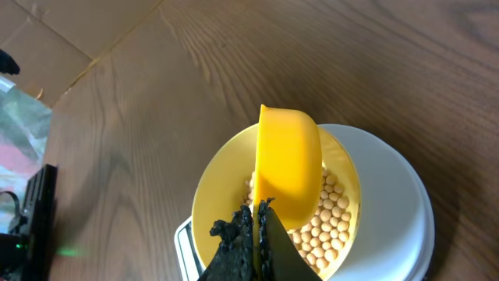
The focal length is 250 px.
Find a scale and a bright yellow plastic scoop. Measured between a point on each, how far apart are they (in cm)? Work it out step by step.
Scale: pixel (388, 257), depth ≈ 15.4 cm
Bright yellow plastic scoop: pixel (288, 168), depth ≈ 10.6 cm
Difference across the image ≈ 9.2 cm
Depth difference = 15.4 − 10.6 = 4.8 cm
Distance = √(difference across the image² + depth difference²) = √(9.2² + 4.8²) = 10.4 cm
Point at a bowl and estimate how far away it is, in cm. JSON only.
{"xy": [222, 190], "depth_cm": 21.0}
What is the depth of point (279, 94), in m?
0.32
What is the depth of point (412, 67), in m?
0.25
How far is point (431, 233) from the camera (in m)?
0.16
